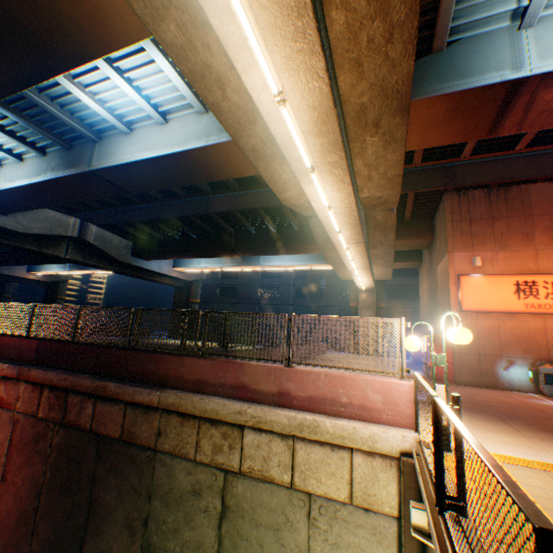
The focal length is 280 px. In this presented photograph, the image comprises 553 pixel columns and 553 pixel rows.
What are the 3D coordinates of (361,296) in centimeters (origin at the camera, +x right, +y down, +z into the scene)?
(822, 196, 2670)

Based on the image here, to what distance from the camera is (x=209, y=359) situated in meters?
7.21

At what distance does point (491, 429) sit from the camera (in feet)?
19.2

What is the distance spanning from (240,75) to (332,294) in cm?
3573

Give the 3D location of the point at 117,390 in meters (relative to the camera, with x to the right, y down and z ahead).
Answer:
(-4.37, 3.16, 7.62)

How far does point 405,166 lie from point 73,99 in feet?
42.9

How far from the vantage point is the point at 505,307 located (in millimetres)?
11523

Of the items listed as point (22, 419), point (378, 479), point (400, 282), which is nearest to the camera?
point (378, 479)

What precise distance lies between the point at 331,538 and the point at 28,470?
9.33 m

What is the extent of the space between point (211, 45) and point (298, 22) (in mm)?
1912

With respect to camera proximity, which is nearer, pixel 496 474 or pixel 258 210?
pixel 496 474

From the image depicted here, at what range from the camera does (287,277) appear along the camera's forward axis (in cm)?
4203

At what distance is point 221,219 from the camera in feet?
65.4

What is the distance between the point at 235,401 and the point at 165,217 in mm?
16672

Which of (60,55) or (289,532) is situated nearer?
(289,532)

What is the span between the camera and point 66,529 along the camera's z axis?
7.57 metres

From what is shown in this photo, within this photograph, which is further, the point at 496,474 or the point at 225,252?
the point at 225,252

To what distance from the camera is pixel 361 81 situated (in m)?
5.59

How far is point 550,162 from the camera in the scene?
1219cm

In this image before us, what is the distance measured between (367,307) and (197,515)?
2270cm

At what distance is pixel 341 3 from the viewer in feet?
14.1

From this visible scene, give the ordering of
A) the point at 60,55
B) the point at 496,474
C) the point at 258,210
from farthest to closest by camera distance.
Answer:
1. the point at 258,210
2. the point at 60,55
3. the point at 496,474

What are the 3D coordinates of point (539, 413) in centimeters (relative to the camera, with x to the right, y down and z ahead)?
(719, 374, 755)
